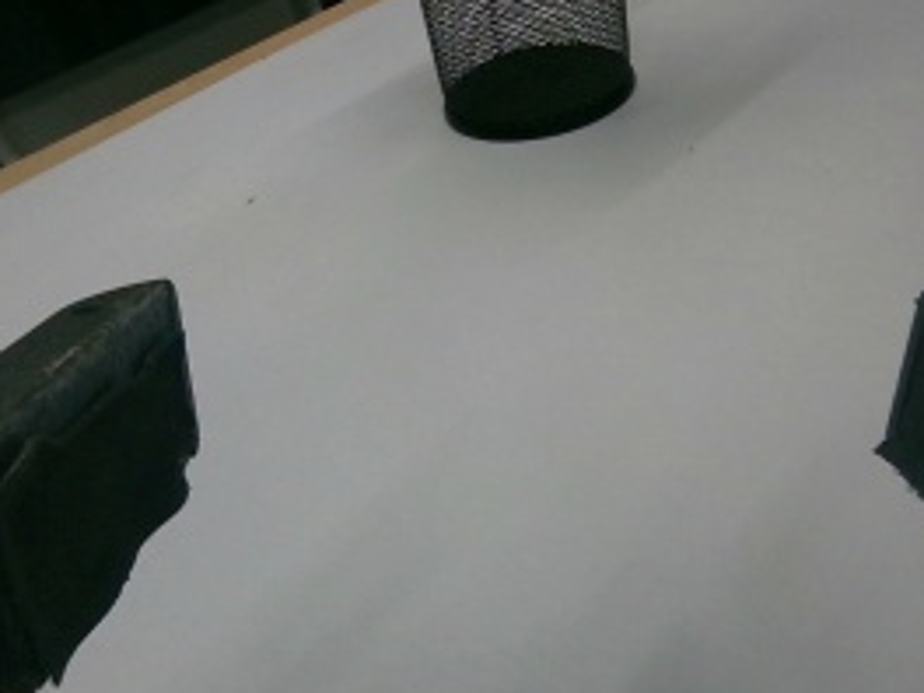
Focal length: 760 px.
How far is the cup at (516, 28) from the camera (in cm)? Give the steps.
Real size ≈ 8.0 cm
Edges: (427, 36), (626, 20)
Apparent size = √((626 - 427)² + (36 - 20)²) = 200 px
Depth = focal length · real size / apparent size = 760 · 8.0 / 200 = 30.4 cm
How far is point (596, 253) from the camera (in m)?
0.240
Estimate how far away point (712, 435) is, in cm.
17.7
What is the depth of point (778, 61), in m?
0.315
